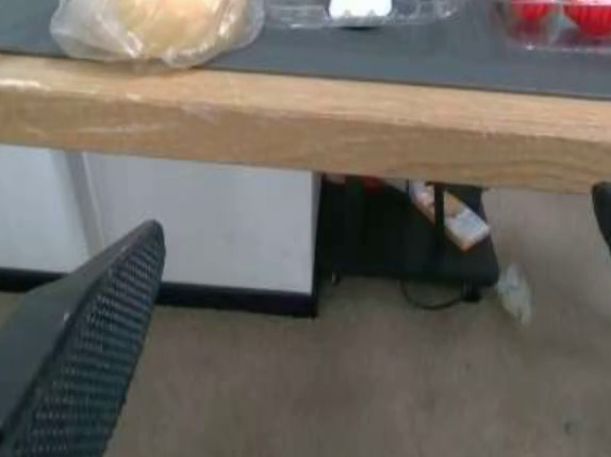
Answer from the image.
please estimate depth for the spot at pixel (372,435)
In centimeters, please.

98.2

how far apart the spot at pixel (409,236) and the spot at pixel (565,302)
In centimeters, please.

38.3

quick q: the spot at pixel (565,302) under 280 cm from the cam?

yes

How far away does the spot at pixel (199,184) sit from the point where this was shot in centimeters?

102.9

How far off is the spot at pixel (409,236) from whoever took this picture in centimeters?

125.1

